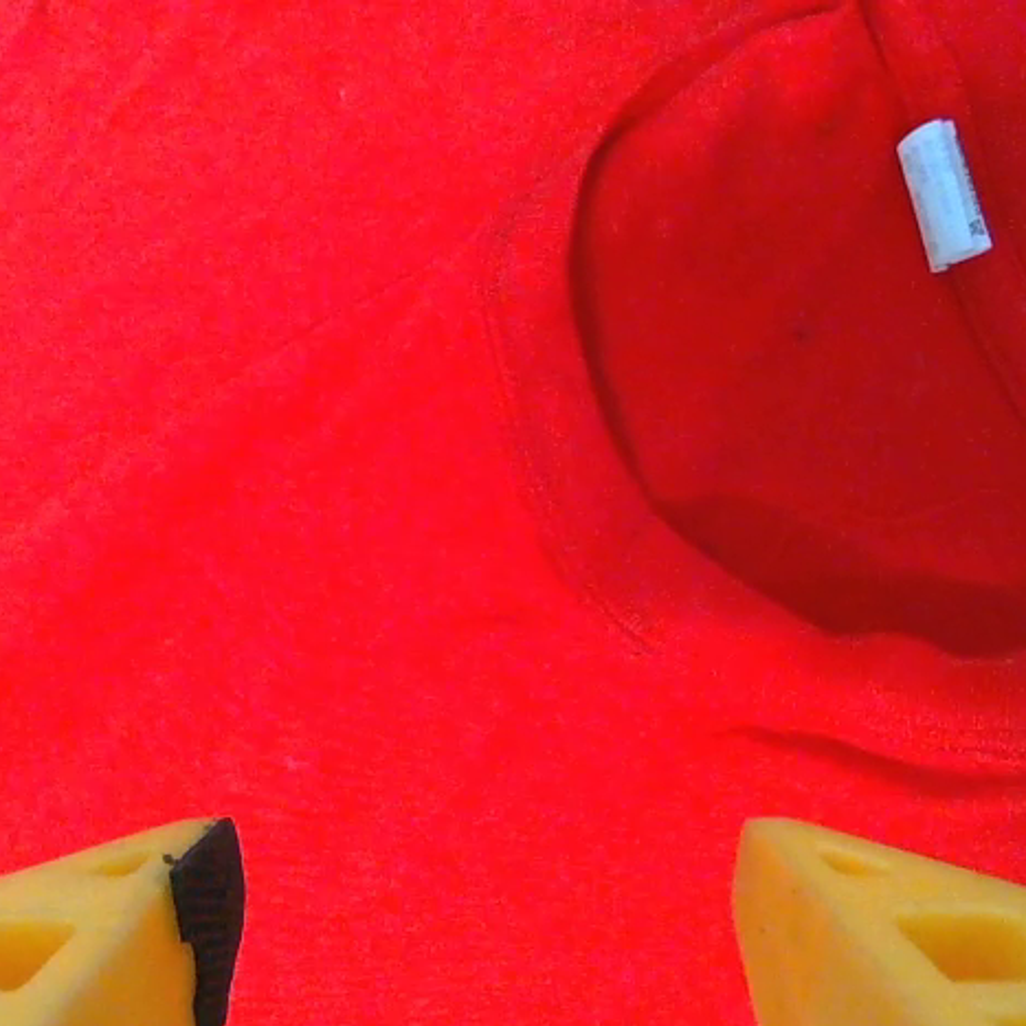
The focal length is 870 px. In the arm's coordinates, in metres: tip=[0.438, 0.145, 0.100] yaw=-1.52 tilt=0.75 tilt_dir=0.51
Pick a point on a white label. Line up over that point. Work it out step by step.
White label: pixel (932, 159)
Going straight down, the gripper lands at: (646, 799)
Gap right in the picture ≈ 0.063 m
Gap up in the picture ≈ 0.123 m
Picture right, in the arm's axes = (cos(yaw), sin(yaw)) = (cos(-1.52), sin(-1.52)) = (0.051, -0.999)
Picture up, in the arm's axes = (-sin(yaw), cos(yaw)) = (0.999, 0.051)
Move = gap right × picture right + gap up × picture up = 0.063 × (0.051, -0.999) + 0.123 × (0.999, 0.051) = (0.126, -0.057) m
Target = tip + move = (0.438, 0.145) + (0.126, -0.057) = (0.564, 0.088) m
Distance to move = √(0.126² + (-0.057)²) = 0.138 m
Lined up before the move (within 0.02 m)? 0.138 ≥ 0.02, so no
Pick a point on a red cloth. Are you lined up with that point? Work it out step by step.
Red cloth: pixel (214, 330)
Going straight down, the gripper lands at: (646, 799)
Gap right in the picture ≈ -0.108 m
Gap up in the picture ≈ 0.117 m
Picture right, in the arm's axes = (cos(yaw), sin(yaw)) = (cos(-1.52), sin(-1.52)) = (0.051, -0.999)
Picture up, in the arm's axes = (-sin(yaw), cos(yaw)) = (0.999, 0.051)
Move = gap right × picture right + gap up × picture up = -0.108 × (0.051, -0.999) + 0.117 × (0.999, 0.051) = (0.111, 0.114) m
Target = tip + move = (0.438, 0.145) + (0.111, 0.114) = (0.549, 0.259) m
Distance to move = √(0.111² + 0.114²) = 0.159 m
Lined up (within 0.02 m)? 0.159 ≥ 0.02, so no
